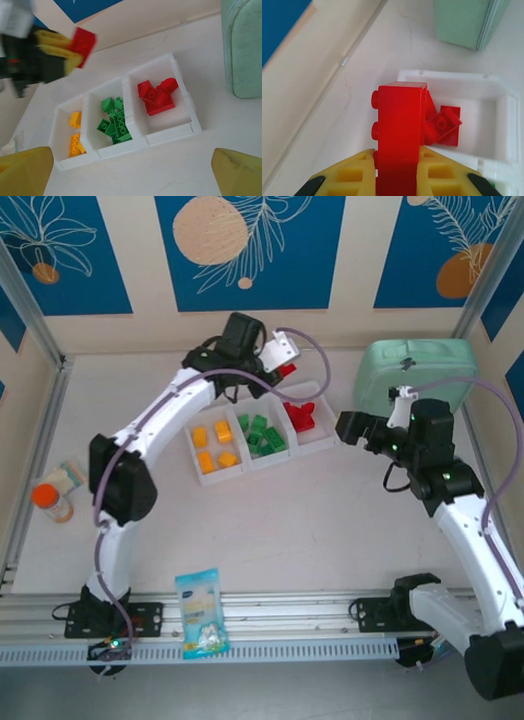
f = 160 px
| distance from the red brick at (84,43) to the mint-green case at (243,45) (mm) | 214 |
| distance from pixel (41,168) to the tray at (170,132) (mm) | 254 |
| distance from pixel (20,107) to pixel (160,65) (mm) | 754 |
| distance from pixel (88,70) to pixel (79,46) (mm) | 407 |
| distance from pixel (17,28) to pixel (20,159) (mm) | 163 |
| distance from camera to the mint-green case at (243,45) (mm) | 192 |
